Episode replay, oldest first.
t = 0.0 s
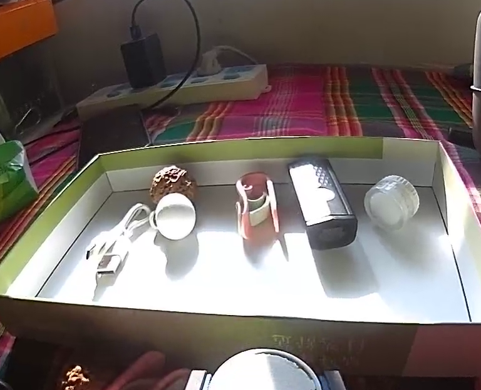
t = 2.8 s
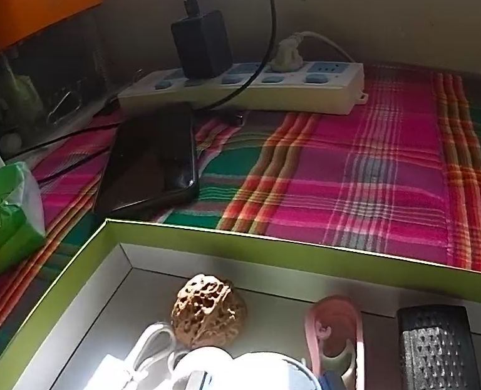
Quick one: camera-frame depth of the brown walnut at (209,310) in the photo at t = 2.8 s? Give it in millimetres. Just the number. 140
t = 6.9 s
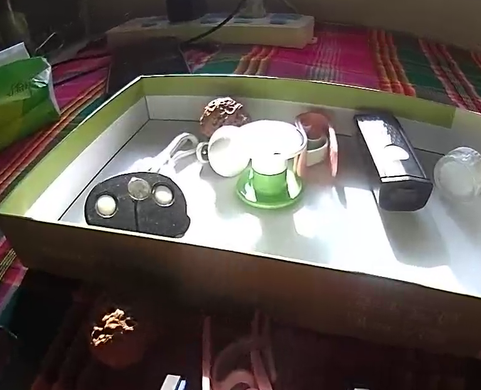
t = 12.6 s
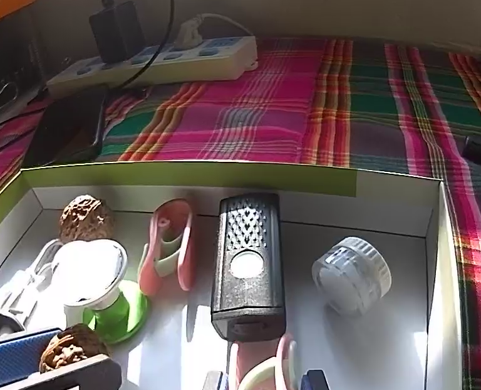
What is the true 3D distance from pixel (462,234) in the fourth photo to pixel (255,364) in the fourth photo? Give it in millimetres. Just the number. 124
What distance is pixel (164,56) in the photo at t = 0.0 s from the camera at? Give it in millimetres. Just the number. 579
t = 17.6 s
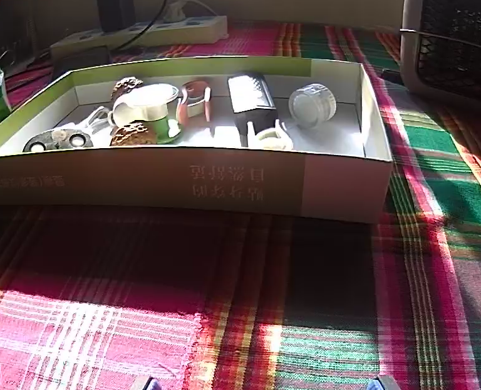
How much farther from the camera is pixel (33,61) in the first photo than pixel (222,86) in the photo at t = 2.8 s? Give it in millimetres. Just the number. 194
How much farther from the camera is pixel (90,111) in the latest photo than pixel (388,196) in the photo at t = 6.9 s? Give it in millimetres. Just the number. 136
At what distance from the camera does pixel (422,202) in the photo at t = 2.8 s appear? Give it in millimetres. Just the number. 204
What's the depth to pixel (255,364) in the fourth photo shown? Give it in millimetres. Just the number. 130
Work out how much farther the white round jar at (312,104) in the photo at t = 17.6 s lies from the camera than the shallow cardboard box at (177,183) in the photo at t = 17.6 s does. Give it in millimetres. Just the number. 65
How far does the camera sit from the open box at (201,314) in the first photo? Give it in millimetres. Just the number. 128
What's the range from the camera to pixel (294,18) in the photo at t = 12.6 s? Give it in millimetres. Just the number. 452
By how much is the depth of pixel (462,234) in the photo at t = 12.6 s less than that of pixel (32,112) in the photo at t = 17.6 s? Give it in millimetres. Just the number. 91
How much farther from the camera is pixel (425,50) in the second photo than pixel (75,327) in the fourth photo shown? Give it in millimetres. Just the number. 249
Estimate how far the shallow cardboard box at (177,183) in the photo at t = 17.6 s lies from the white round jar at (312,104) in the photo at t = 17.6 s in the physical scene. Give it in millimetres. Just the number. 113
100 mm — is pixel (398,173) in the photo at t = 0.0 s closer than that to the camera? No.
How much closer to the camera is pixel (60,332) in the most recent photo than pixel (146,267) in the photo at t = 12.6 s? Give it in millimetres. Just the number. 28
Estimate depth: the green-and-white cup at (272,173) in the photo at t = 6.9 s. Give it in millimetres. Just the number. 180
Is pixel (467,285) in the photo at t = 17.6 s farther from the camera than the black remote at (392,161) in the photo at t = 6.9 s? No.
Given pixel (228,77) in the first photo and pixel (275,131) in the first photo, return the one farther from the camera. pixel (228,77) in the first photo
